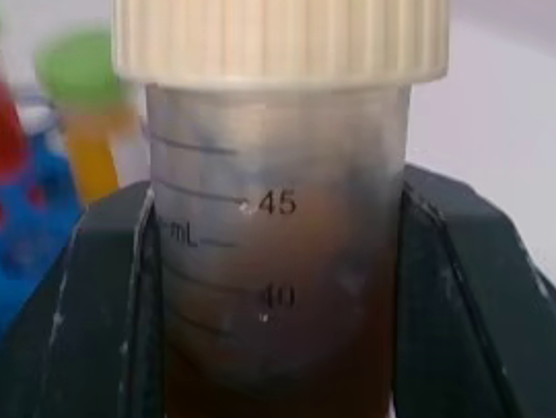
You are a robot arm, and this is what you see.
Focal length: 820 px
**Checking: how far is the point at (398, 87) from my camera right now in m? Leave out the unit.**
0.080

**Checking: how far is the point at (482, 248) from my camera right now in m? Leave out the unit.**
0.078

**Checking: how far is the point at (402, 42) from my camera right now in m? Leave out the unit.**
0.076

**Checking: how far is the point at (149, 17) from my camera right now in m? Leave out the unit.**
0.076

**Checking: how far is the point at (365, 301) from my camera right now in m? Leave out the unit.**
0.085

**Checking: how far is the point at (229, 412) from my camera right now in m? Leave out the unit.**
0.085

**What's the range from the camera to the point at (367, 314) in m? Leave out the unit.**
0.086

